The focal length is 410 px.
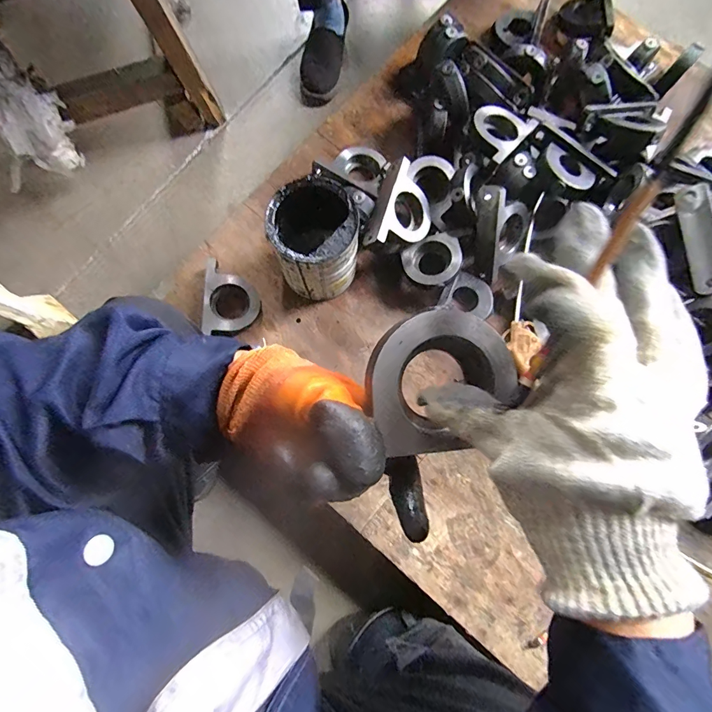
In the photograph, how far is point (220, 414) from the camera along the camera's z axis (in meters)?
0.27

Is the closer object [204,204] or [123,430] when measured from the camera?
[123,430]

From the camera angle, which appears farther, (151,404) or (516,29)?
(516,29)

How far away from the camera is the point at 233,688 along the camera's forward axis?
7.33 inches

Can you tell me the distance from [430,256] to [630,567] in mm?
545

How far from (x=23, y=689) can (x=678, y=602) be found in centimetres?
25.7

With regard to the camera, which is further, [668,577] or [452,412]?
[452,412]

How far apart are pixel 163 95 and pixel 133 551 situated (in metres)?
0.90

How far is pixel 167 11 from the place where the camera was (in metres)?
0.65

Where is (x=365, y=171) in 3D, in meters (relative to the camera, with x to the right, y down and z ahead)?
(0.018, -0.337, 0.750)

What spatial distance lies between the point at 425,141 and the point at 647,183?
343 millimetres

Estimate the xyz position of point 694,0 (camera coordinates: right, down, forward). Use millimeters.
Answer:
(829, -871, 1003)

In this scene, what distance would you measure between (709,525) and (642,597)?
0.65 meters

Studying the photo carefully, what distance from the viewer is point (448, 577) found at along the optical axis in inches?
23.94

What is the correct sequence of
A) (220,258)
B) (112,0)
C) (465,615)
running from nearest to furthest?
(465,615) → (220,258) → (112,0)

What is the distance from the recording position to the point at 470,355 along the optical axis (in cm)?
26.9

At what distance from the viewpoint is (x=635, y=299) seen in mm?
203

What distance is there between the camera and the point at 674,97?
1.07 metres

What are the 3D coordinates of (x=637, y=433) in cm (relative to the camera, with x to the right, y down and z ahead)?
(11.9, 3.3, 17.3)

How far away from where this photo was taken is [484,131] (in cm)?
67.3

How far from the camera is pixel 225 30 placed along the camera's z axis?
1.05m

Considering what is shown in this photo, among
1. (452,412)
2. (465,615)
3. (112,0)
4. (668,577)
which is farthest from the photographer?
(112,0)

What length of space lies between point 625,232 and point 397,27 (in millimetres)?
1066
